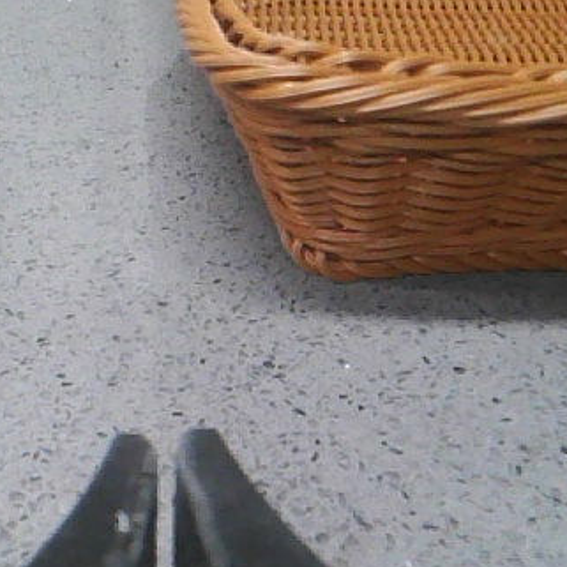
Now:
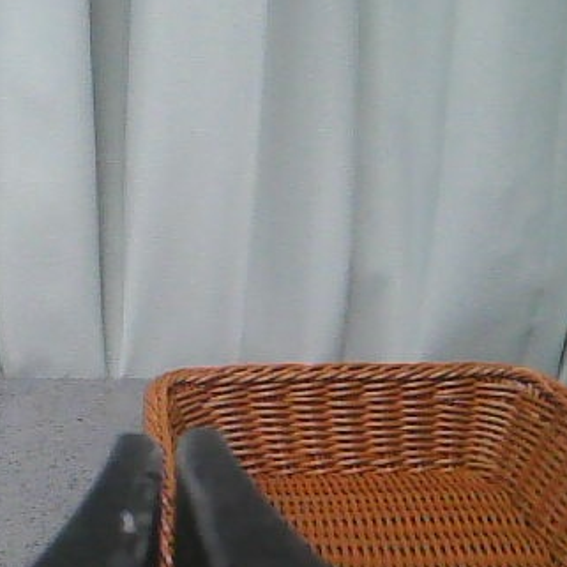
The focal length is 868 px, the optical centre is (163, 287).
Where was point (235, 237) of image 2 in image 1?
out of view
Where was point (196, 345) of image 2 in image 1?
out of view
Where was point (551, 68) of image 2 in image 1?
out of view
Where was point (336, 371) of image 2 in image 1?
out of view
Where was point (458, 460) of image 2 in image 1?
out of view
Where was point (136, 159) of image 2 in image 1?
out of view
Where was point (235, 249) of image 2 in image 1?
out of view
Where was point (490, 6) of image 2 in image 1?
out of view
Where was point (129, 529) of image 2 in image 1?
on the gripper
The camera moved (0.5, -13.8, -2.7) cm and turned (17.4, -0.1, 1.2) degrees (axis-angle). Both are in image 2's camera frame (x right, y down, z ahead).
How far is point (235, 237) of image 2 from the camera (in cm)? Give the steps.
Match in image 1: out of view, so can't triangulate
Estimated depth ≈ 62.8 cm
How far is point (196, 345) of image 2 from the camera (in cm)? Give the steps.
Match in image 1: out of view, so can't triangulate
Estimated depth ≈ 66.5 cm
